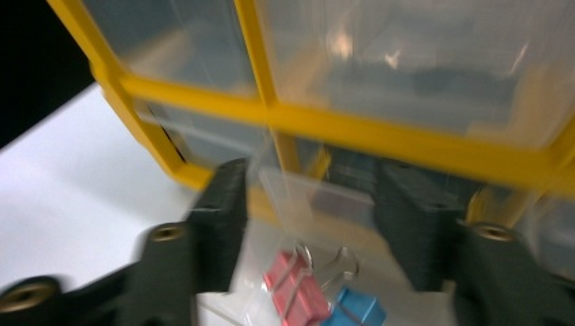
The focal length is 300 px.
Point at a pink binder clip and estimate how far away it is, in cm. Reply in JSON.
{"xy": [300, 302], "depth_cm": 15.7}
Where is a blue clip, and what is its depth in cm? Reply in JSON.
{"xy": [358, 310], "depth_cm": 15.4}
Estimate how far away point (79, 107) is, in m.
0.430
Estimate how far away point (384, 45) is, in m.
0.106
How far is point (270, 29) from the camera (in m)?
0.123
